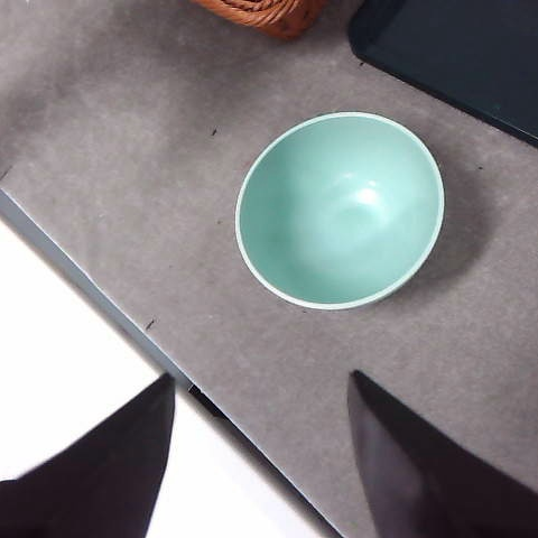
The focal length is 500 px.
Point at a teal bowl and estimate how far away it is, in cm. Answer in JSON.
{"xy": [341, 201], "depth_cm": 33.9}
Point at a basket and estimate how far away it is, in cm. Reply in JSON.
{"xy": [284, 19], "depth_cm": 36.4}
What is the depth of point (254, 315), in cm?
34.6
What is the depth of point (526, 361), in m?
0.283
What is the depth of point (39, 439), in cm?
37.4
